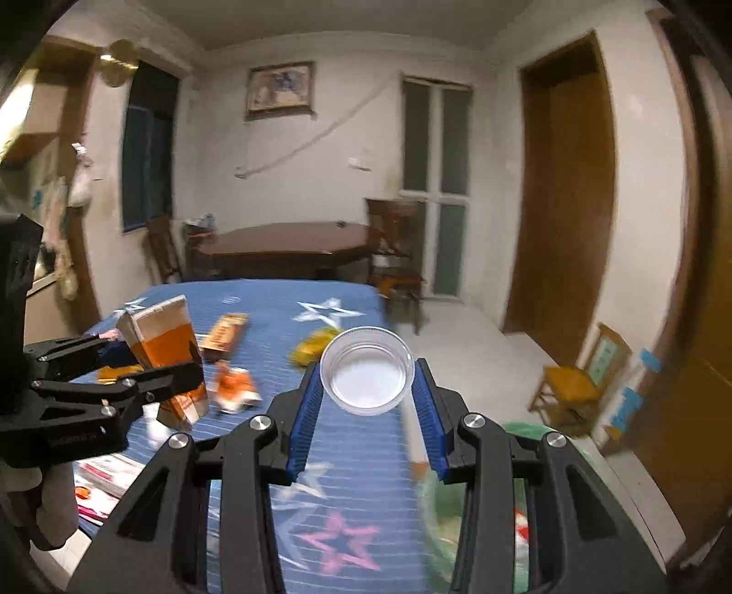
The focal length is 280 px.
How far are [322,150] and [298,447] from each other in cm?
243.5

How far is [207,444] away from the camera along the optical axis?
0.07 metres

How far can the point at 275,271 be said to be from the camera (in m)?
1.23

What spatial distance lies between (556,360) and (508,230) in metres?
1.05

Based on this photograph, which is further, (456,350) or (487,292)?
(487,292)

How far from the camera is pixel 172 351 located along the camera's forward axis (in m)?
0.14

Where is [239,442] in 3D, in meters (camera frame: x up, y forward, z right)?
(-0.040, 0.067, -0.037)

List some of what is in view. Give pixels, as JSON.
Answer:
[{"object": "clear plastic cup", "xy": [367, 375]}]

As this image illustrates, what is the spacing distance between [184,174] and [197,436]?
267.1 cm

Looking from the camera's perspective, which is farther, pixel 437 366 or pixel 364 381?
pixel 437 366

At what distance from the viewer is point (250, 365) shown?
44.2 centimetres

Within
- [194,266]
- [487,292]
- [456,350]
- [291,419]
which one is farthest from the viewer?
[487,292]

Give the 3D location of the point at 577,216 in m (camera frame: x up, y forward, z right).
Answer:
(0.551, 1.362, 1.328)

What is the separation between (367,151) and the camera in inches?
83.08

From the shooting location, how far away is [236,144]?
2.01 m

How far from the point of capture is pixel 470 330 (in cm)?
212.5

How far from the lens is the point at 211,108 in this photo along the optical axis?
6.010 feet

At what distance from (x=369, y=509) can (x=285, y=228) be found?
1918mm
